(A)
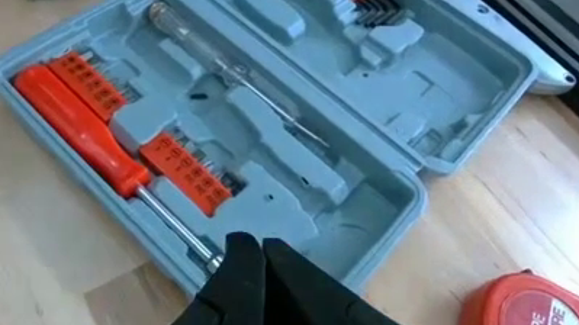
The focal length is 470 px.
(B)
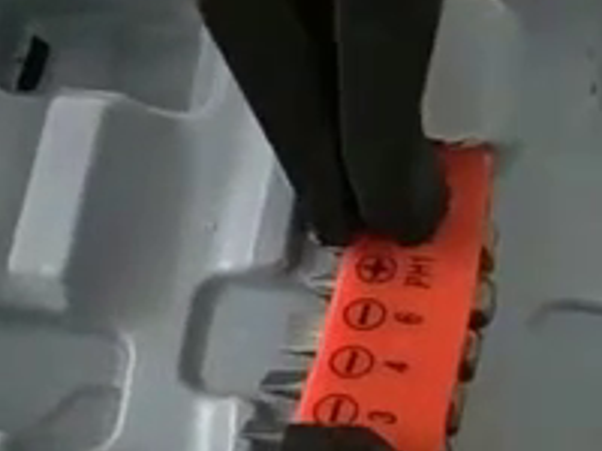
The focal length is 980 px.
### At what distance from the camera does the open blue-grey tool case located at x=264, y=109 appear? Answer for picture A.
10.1 inches

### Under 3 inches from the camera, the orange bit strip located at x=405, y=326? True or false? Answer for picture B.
false

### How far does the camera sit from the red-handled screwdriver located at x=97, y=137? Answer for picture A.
8.7 inches

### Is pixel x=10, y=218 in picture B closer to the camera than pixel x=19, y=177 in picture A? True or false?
true

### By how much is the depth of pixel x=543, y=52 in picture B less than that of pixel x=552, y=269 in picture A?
5.0 inches

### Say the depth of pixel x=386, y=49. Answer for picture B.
4.6 inches

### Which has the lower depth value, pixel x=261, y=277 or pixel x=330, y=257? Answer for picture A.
pixel x=261, y=277

